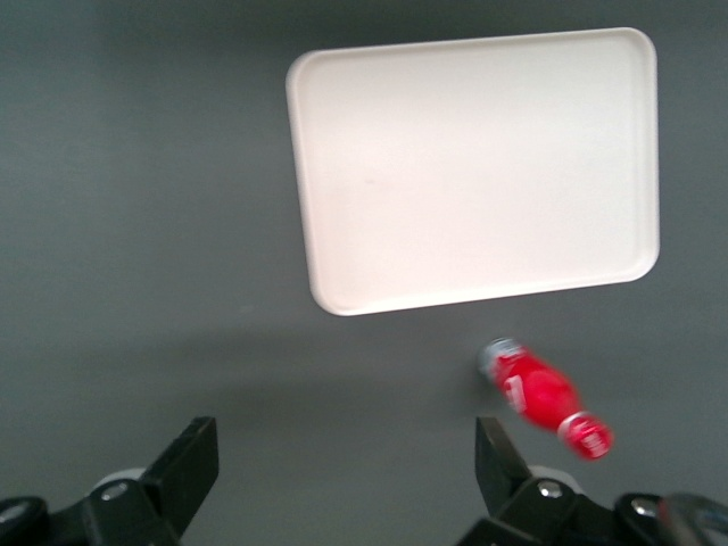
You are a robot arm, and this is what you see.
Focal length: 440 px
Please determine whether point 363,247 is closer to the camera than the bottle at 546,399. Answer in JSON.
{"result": false}
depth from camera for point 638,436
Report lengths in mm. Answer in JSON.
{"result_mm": 520}
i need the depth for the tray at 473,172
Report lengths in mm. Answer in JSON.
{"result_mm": 462}
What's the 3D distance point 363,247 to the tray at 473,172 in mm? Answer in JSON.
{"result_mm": 141}
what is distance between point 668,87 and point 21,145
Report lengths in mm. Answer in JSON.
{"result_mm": 665}
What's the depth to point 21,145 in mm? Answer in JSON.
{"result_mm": 419}
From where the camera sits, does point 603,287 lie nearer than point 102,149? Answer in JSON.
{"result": false}
